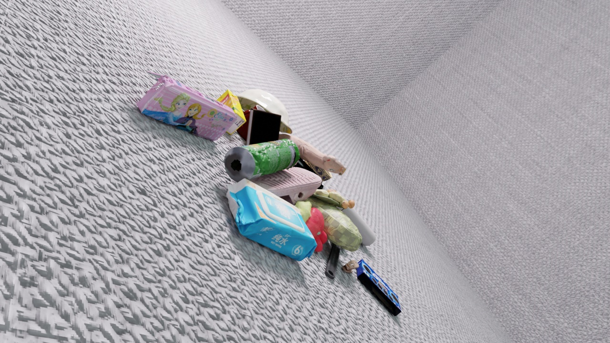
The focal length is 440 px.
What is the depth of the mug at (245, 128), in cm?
118.8
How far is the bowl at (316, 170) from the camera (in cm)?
144.7
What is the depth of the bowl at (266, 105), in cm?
131.6
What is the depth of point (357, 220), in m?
1.303
